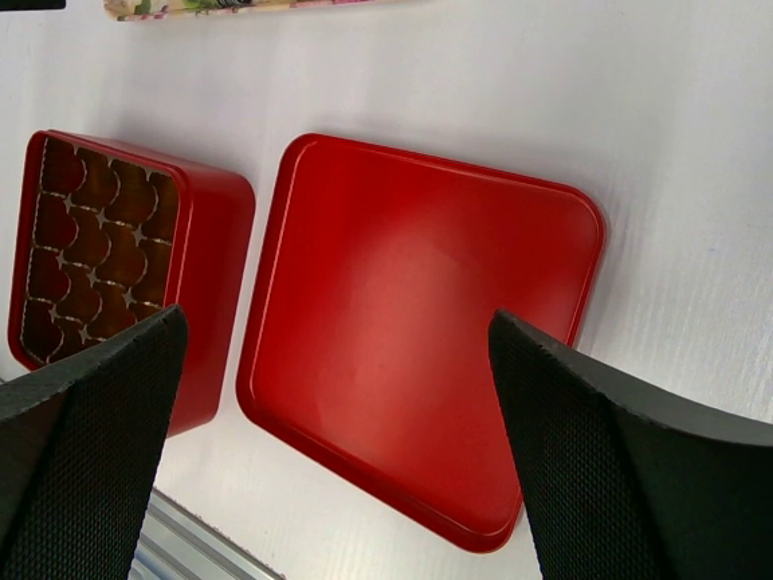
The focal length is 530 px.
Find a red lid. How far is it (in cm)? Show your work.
Location: (395, 250)
Endpoints: (357, 484), (454, 163)
Apparent size = sqrt((454 - 357)**2 + (484 - 163)**2) = 335 px
Real size ~ 18.8 cm
Depth = focal length * real size / apparent size = 530 * 18.8 / 335 = 29.7 cm
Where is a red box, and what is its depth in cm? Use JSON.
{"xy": [133, 230], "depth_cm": 34.5}
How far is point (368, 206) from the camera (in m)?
0.297
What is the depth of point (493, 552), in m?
0.259
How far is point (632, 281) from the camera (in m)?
0.227
